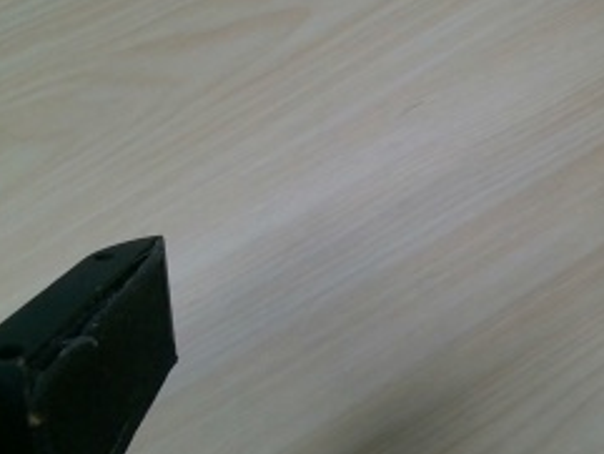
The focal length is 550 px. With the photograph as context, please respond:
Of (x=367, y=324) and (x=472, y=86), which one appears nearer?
(x=367, y=324)

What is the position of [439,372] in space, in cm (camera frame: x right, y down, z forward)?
(3.9, 4.1, 14.8)

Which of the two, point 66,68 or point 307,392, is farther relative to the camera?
point 66,68

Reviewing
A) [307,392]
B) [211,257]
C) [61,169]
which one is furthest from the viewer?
[61,169]

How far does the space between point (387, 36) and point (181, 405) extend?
14.3cm

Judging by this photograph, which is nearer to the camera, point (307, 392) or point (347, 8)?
point (307, 392)

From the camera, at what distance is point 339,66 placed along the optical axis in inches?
7.70

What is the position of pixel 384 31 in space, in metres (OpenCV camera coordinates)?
(0.031, -0.072, 0.200)

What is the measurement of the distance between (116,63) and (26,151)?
45 mm

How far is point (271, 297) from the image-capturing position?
16.6cm

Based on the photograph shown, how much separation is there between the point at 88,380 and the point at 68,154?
0.145m

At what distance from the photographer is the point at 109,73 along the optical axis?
209 mm

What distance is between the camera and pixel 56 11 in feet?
0.740

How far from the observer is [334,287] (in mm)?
163

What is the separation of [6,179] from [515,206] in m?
0.171

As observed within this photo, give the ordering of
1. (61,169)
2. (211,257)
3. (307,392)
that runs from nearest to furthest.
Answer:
1. (307,392)
2. (211,257)
3. (61,169)

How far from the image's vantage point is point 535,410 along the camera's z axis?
14.0cm

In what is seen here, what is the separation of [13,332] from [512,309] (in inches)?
4.99

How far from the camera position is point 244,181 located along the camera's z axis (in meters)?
0.184

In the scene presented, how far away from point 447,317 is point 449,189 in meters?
0.042

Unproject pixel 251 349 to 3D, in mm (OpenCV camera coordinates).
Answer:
(-14, 36, 161)

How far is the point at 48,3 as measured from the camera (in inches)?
8.97

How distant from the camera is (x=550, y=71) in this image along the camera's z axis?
183 millimetres
